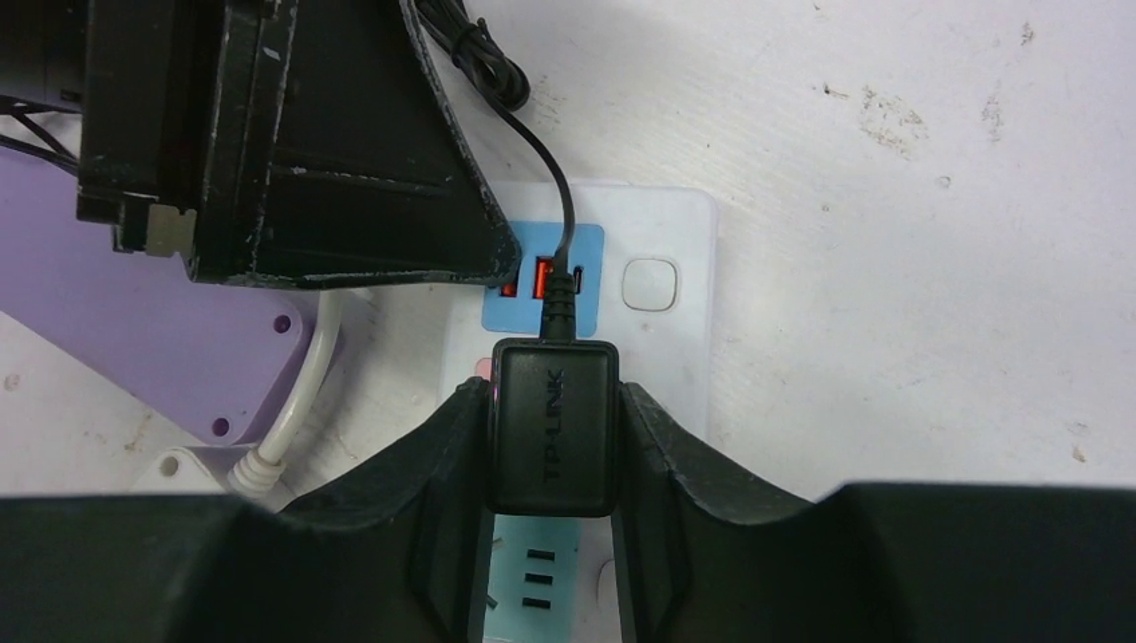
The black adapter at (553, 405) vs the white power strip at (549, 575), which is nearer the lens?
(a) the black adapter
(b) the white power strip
(a) the black adapter
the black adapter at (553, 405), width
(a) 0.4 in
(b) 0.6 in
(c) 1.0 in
(c) 1.0 in
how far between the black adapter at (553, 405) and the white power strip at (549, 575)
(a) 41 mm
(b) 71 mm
(b) 71 mm
